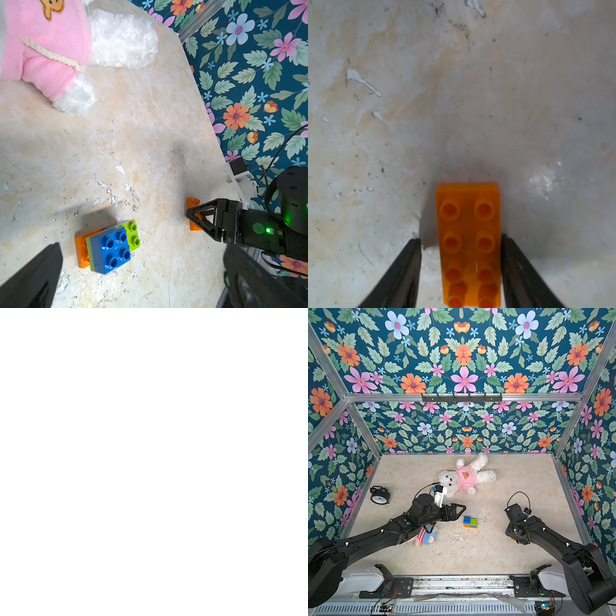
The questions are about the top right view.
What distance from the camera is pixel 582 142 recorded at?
0.084 meters

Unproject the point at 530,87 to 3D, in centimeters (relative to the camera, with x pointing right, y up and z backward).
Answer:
(3.1, 2.8, -8.1)

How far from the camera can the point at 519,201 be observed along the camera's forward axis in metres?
0.092

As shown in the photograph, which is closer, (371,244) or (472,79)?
(472,79)

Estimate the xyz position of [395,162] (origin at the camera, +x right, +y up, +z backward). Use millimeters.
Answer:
(-36, -4, -92)

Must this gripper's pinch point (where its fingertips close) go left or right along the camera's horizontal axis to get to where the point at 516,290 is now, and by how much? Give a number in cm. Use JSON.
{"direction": "right", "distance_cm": 2.5}

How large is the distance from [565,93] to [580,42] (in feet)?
0.065

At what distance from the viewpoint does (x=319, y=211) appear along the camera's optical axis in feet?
0.332

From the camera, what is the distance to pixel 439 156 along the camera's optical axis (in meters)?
0.090

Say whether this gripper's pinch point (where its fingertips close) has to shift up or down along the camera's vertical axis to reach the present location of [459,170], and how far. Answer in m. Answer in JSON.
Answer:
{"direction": "up", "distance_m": 0.041}

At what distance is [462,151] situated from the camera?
88mm

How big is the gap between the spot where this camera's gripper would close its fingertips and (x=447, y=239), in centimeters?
1.6

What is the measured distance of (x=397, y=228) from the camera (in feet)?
0.328

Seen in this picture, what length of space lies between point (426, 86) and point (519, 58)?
44mm

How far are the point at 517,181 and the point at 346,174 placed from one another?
93 millimetres

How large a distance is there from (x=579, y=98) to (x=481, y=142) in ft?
0.154

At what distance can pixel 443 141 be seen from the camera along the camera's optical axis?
88 mm

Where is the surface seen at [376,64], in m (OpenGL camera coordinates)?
(-0.042, 0.041, -0.082)

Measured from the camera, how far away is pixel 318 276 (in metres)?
0.111

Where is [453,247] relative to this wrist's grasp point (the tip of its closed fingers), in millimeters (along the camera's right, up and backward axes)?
(0, 8, 14)

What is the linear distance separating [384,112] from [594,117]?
10.0cm

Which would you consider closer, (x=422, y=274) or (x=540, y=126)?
(x=540, y=126)

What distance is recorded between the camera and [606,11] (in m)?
0.073

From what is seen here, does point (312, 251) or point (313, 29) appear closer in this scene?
point (313, 29)

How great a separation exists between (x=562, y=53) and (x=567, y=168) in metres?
0.049
